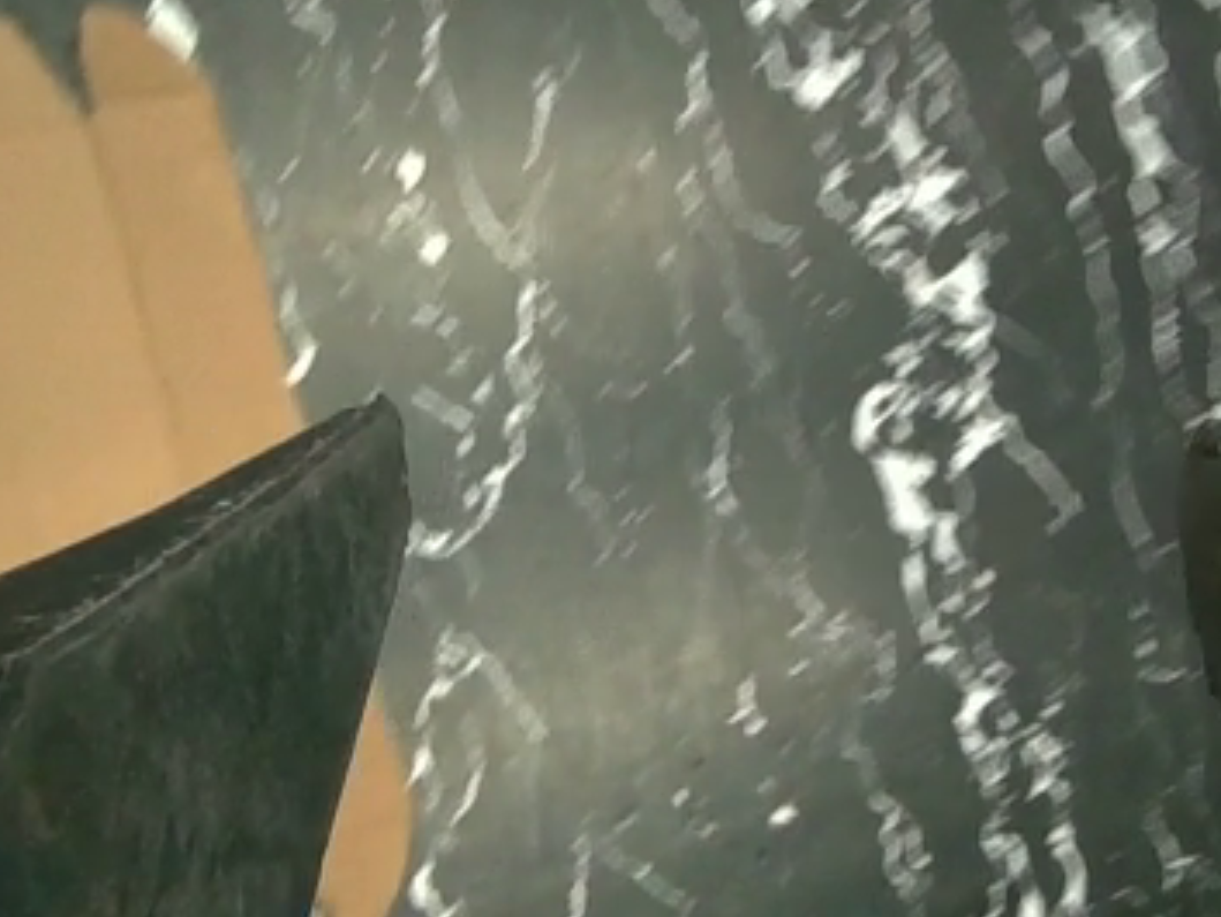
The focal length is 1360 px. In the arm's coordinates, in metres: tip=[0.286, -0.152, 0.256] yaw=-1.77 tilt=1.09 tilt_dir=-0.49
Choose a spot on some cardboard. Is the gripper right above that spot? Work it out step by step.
Cardboard: pixel (1, 309)
Spot straight below the gripper: (362, 458)
Error right in the image ≈ -0.087 m
Error up in the image ≈ 0.036 m
Image right, in the arm's axes = (cos(yaw), sin(yaw)) = (cos(-1.77), sin(-1.77)) = (-0.198, -0.980)
Image up, in the arm's axes = (-sin(yaw), cos(yaw)) = (0.980, -0.198)
Move = error right · image right + error up · image up = -0.087 · (-0.198, -0.980) + 0.036 · (0.980, -0.198) = (0.053, 0.078) m
Goal = tip + move = (0.286, -0.152) + (0.053, 0.078) = (0.339, -0.074) m
Distance to move = √(0.053² + 0.078²) = 0.094 m
Lined up (within 0.02 m)? 0.094 ≥ 0.02, so no
